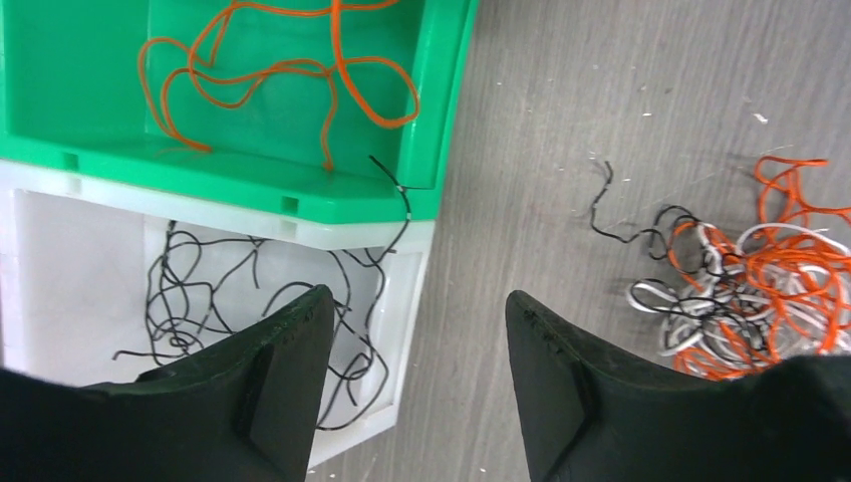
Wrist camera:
<question>To centre the white rectangular plastic bin located at column 83, row 225 in the photo, should the camera be panned right or left?
[A] left [B] right</question>
<answer>A</answer>
<question>Should someone behind the camera, looking the same way, grab the white rectangular plastic bin located at column 83, row 225 with their right or left hand to avoid reaching across their body?
[A] left [B] right</question>
<answer>A</answer>
